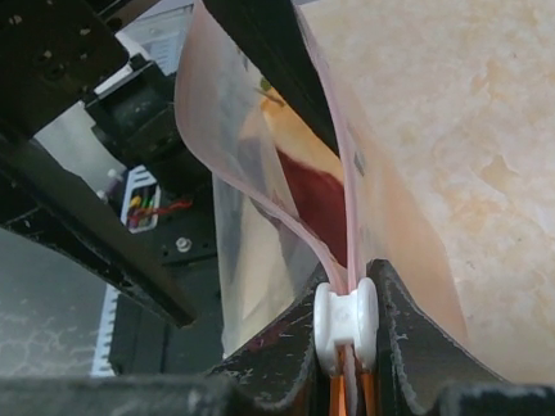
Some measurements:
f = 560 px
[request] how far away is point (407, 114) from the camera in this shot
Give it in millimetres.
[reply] 542 mm.
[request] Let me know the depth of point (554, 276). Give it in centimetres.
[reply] 40.0 cm.
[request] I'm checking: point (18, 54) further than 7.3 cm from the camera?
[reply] Yes.
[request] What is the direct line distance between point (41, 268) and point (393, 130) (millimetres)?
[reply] 378 mm.
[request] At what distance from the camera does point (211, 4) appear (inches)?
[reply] 5.9 in.
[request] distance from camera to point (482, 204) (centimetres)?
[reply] 45.7 cm.
